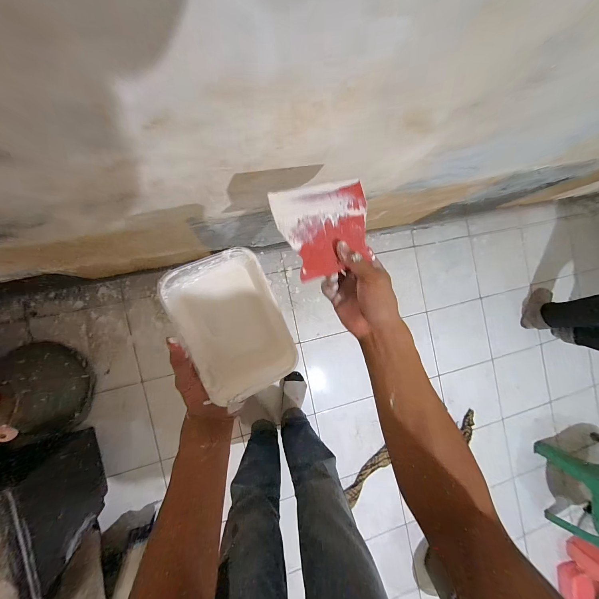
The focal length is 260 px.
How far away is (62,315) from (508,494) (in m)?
2.029

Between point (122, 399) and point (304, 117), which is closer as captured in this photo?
point (304, 117)

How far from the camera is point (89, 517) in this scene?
0.740 m

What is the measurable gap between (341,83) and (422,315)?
41.97 inches

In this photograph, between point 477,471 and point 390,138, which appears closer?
point 477,471

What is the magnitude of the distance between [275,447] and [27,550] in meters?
0.597

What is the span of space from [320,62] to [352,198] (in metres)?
0.144

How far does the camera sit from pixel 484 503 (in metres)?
0.271

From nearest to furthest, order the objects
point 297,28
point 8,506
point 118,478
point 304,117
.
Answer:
point 297,28
point 304,117
point 8,506
point 118,478

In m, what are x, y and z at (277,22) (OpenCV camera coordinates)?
(-0.015, -0.193, 0.178)

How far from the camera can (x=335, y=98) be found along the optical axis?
0.247 metres

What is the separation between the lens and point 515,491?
3.988 ft

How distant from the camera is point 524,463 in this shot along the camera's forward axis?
1.206 m

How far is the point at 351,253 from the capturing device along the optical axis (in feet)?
0.998

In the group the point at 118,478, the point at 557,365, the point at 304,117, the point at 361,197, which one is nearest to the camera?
the point at 304,117

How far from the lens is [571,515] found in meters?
1.209

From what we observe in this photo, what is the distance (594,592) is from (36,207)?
7.872 feet

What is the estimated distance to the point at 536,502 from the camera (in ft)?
3.953

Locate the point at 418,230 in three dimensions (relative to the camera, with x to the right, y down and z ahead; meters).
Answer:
(0.517, -0.299, 1.107)

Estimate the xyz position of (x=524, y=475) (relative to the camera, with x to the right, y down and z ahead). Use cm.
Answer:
(106.8, 83.8, 121.4)

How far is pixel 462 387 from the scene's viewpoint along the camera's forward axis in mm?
1258

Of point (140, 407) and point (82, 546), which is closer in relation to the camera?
point (82, 546)

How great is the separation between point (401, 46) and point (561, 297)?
5.468 ft
